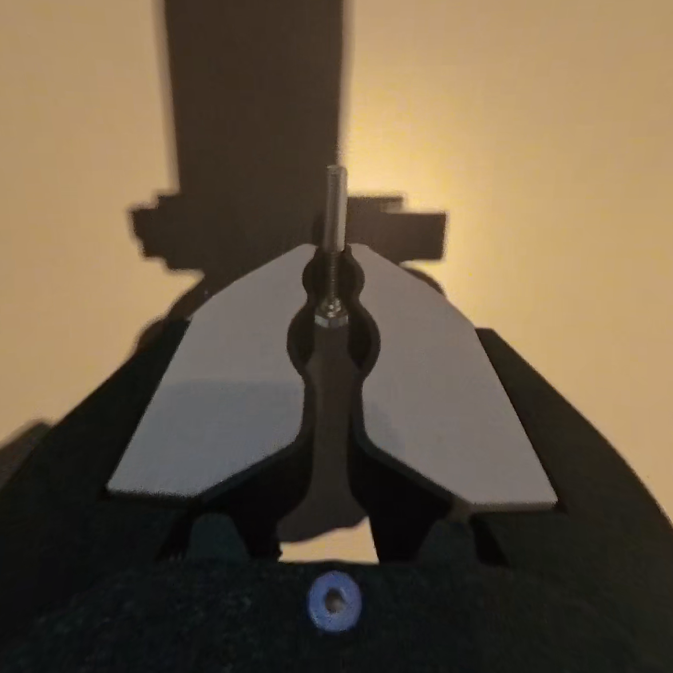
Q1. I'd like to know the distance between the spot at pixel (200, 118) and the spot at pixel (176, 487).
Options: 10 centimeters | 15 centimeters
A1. 10 centimeters

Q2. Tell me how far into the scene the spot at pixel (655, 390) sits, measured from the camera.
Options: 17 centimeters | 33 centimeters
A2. 17 centimeters

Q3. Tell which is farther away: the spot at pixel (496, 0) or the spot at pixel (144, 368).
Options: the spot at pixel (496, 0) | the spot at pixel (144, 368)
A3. the spot at pixel (496, 0)

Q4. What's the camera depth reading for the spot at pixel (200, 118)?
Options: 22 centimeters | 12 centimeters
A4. 12 centimeters

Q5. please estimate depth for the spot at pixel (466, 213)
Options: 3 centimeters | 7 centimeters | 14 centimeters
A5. 14 centimeters

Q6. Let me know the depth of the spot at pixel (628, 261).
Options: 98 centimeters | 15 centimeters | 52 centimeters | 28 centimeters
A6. 15 centimeters

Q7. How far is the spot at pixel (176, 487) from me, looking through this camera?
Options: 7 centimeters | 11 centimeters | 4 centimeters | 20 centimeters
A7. 7 centimeters

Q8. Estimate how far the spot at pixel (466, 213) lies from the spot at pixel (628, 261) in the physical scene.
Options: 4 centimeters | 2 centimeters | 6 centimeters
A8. 6 centimeters

